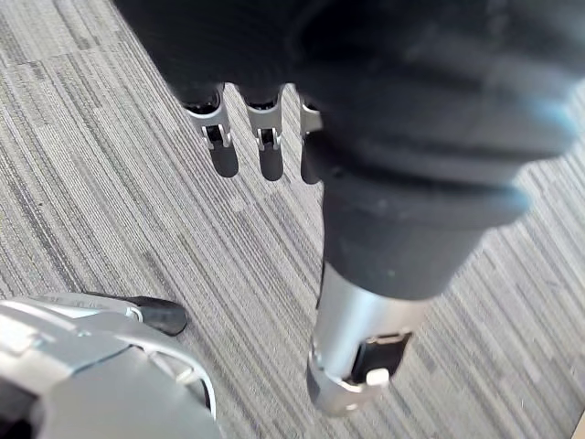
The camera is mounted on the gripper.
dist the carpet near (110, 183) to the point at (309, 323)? 498 millimeters
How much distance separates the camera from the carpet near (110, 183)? 540 millimeters
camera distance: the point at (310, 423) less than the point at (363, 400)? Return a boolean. False
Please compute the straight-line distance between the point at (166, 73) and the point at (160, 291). 540 millimeters
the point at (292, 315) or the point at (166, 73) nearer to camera The point at (166, 73)
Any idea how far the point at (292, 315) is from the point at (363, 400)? 508 millimeters
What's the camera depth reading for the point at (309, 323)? 621 millimeters
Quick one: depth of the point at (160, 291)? 527 millimeters
